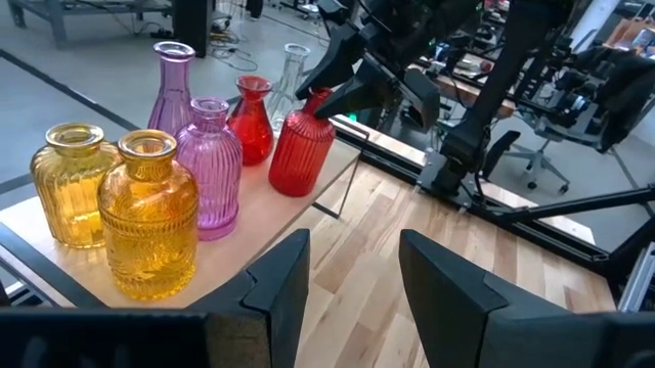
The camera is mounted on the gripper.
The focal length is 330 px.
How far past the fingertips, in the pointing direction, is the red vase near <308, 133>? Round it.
Around 25 cm to go.
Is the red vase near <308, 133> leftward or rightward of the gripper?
My answer: left.
